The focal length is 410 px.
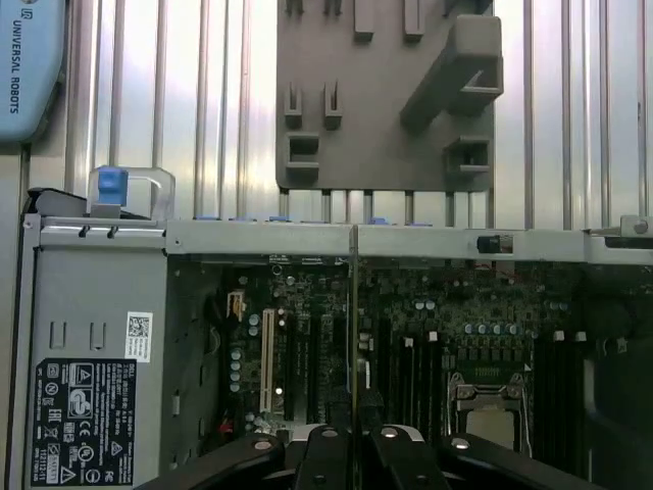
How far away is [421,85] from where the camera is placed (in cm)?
31.7

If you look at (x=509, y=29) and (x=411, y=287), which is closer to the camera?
(x=411, y=287)

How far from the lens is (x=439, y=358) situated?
1.177 ft

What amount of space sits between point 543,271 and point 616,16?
0.275 metres

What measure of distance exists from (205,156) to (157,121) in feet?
0.182

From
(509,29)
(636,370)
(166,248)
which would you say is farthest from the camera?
(509,29)

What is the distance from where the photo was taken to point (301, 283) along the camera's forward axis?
0.360 metres

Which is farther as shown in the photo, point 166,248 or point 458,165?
point 458,165

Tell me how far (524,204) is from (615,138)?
11.8cm

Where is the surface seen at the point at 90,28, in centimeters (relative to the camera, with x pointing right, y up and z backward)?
(-22.1, 21.0, -37.6)

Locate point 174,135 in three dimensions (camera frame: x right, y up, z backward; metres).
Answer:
(-0.140, 0.108, -0.376)

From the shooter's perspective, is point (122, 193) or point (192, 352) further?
point (192, 352)

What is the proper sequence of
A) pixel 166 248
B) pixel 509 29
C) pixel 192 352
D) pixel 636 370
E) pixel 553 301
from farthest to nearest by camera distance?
pixel 509 29 → pixel 553 301 → pixel 636 370 → pixel 192 352 → pixel 166 248

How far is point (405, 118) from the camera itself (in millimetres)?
374

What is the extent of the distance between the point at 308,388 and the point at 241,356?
0.065 metres

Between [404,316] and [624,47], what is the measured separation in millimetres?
355

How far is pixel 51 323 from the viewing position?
20.5cm

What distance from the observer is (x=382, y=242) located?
211mm

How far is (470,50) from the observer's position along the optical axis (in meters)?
0.245

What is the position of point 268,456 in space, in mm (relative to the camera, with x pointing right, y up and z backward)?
(-14, -52, -101)

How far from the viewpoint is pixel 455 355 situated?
0.364 meters

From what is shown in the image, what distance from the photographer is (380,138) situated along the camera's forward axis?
1.250ft

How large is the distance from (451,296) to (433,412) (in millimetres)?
105
